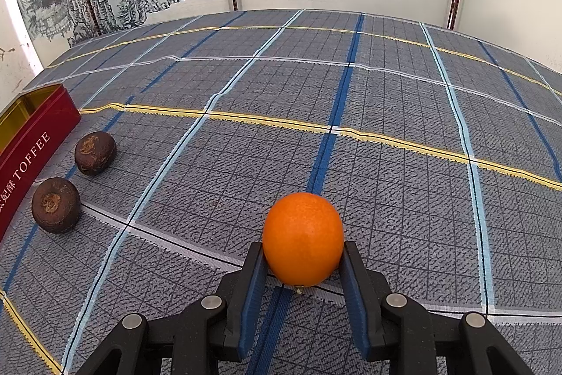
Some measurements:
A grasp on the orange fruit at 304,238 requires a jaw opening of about 0.03 metres.
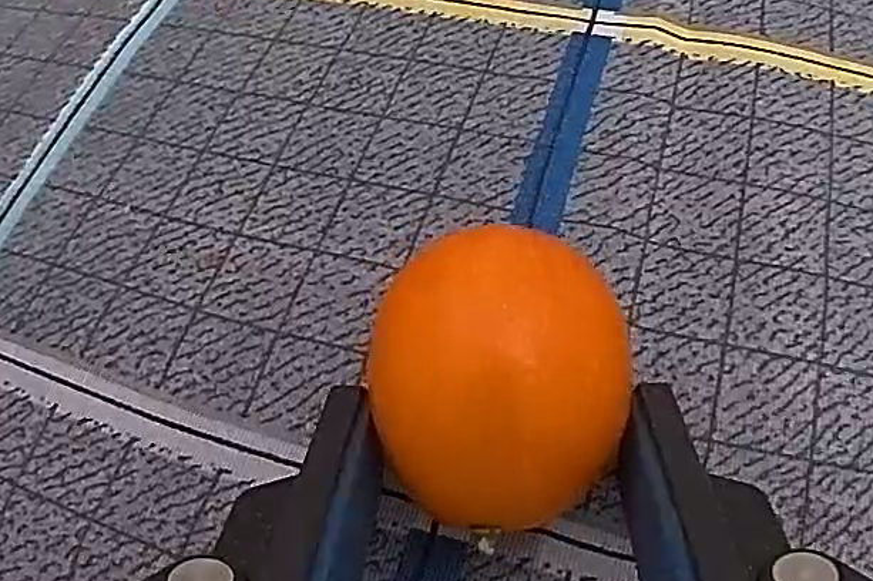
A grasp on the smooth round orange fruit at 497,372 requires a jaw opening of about 0.03 metres.
